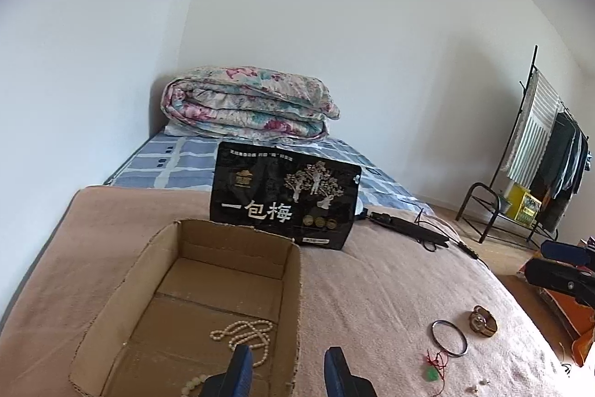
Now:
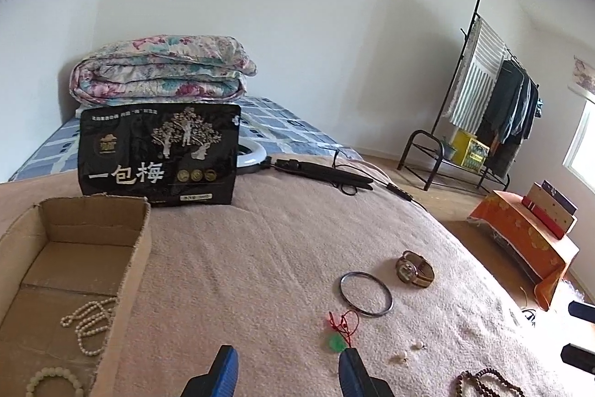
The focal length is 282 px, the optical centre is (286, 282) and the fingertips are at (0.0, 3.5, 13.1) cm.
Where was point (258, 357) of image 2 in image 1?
[381, 380]
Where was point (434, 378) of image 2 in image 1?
out of view
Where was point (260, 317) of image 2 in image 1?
[380, 349]
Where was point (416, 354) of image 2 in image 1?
[483, 388]
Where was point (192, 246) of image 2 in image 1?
[319, 284]
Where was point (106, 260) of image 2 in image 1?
[247, 285]
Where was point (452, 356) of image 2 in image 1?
[506, 392]
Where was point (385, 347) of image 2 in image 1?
[463, 380]
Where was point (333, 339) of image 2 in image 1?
[429, 371]
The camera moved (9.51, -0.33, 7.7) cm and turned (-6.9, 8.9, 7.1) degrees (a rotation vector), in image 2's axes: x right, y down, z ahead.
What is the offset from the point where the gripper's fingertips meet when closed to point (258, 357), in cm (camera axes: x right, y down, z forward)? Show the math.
Match in image 1: (381, 380)
Lens distortion: too large to triangulate
Depth ≈ 24.1 cm
Right of the camera ≈ -2.5 cm
Down from the camera ≈ 6.6 cm
From the fingertips = (right, down, depth) - fingertips = (-2.5, 6.6, 24.1) - (0.0, 3.5, 13.1) = (-2.5, 3.1, 11.0) cm
Would the fingertips close on that exact spot? no
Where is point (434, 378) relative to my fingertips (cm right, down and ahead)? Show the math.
Match in image 1: out of view, so can't triangulate
Depth ≈ 26.1 cm
Right of the camera ≈ 16.0 cm
Down from the camera ≈ 10.4 cm
From the fingertips = (right, down, depth) - fingertips = (16.0, 10.4, 26.1) - (0.0, 3.5, 13.1) = (16.0, 6.9, 13.0) cm
Would the fingertips close on that exact spot? no
